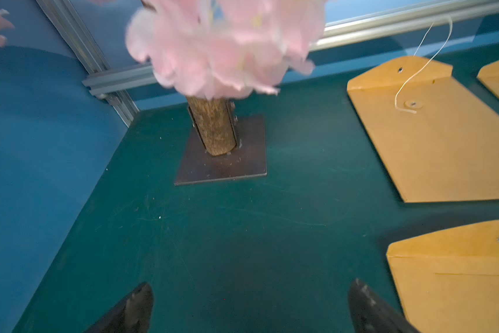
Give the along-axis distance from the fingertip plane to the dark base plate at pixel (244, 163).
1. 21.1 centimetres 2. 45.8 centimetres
1
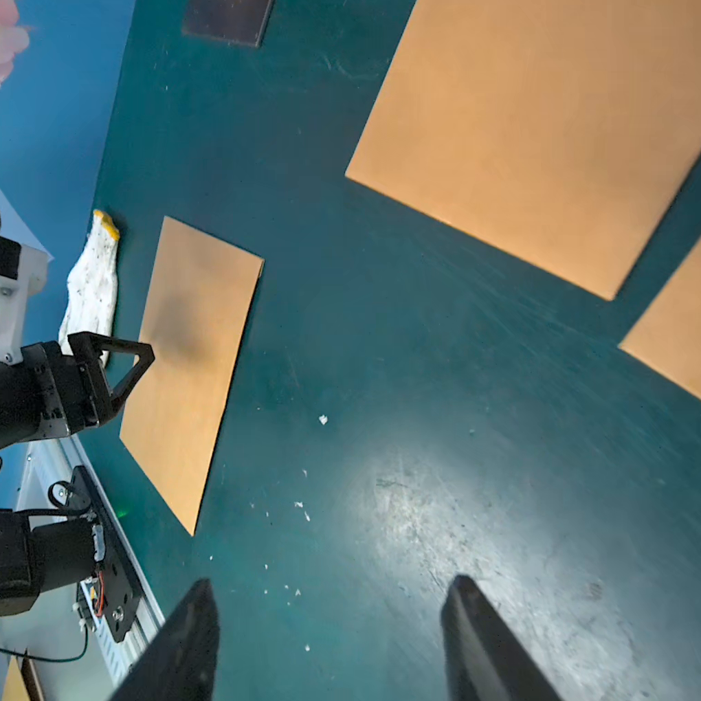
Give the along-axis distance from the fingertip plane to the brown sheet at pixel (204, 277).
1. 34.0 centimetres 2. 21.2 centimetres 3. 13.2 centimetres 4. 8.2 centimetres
1
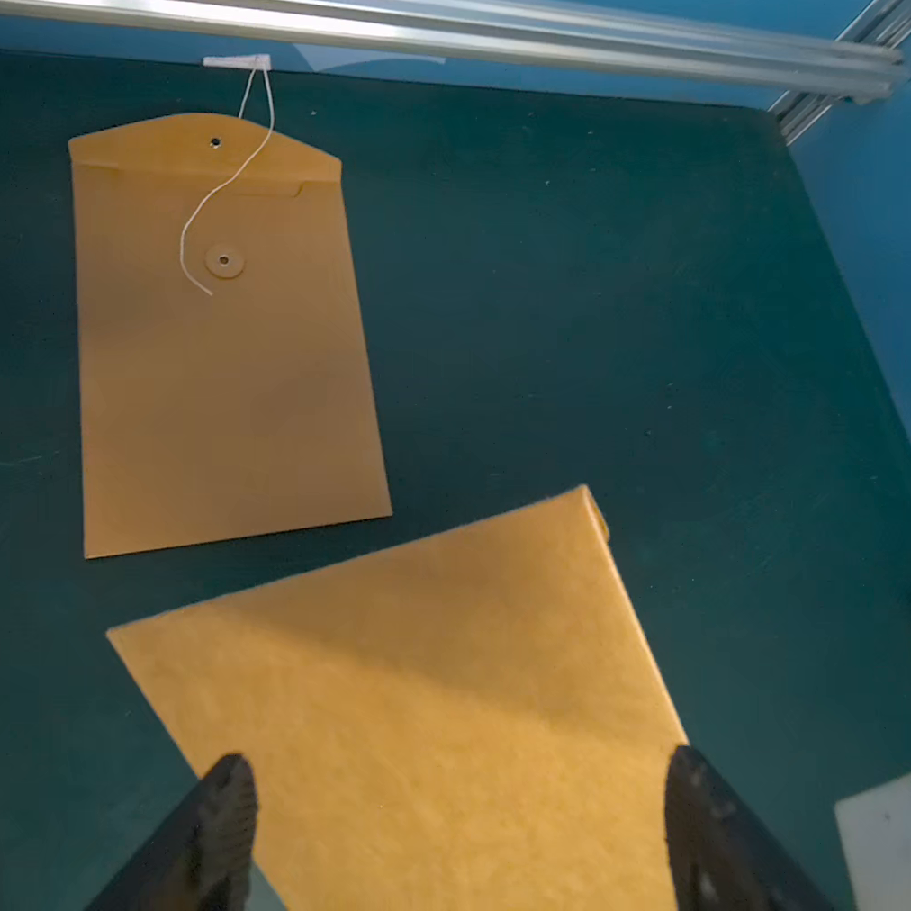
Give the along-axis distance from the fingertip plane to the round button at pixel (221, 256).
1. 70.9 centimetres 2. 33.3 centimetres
2
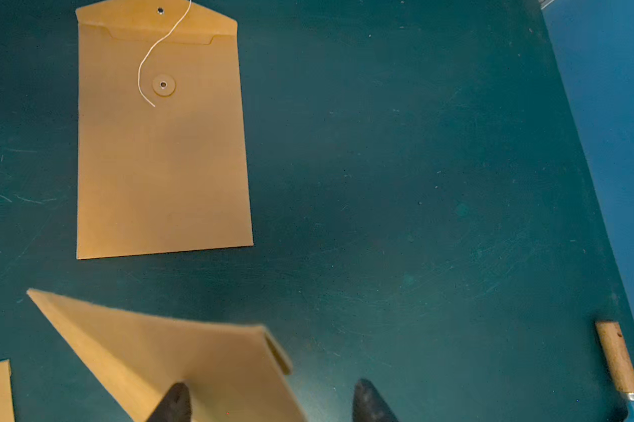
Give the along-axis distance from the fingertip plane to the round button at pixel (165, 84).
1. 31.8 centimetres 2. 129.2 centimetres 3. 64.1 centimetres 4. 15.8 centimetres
1
